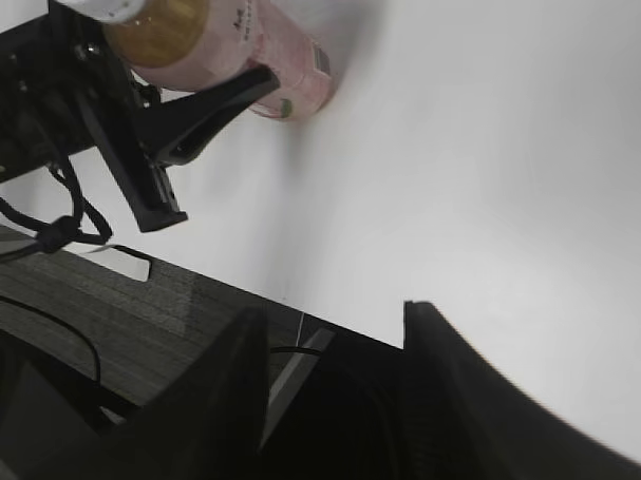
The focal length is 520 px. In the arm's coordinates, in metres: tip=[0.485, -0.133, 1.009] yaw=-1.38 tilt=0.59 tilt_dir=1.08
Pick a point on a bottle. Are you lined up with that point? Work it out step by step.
Bottle: at (255, 53)
Spot straight below the gripper: (498, 251)
Offset right in the picture ≈ -0.101 m
Offset up in the picture ≈ 0.106 m
Picture right, in the arm's axes = (cos(yaw), sin(yaw)) = (cos(-1.38), sin(-1.38)) = (0.190, -0.982)
Picture up, in the arm's axes = (-sin(yaw), cos(yaw)) = (0.982, 0.190)
Move = offset right × picture right + offset up × picture up = -0.101 × (0.190, -0.982) + 0.106 × (0.982, 0.190) = (0.085, 0.119) m
New position = tip + move = (0.485, -0.133) + (0.085, 0.119) = (0.570, -0.014) m
Length of the move = √(0.085² + 0.119²) = 0.146 m
Lined up (within 0.02 m)? 0.146 ≥ 0.02, so no
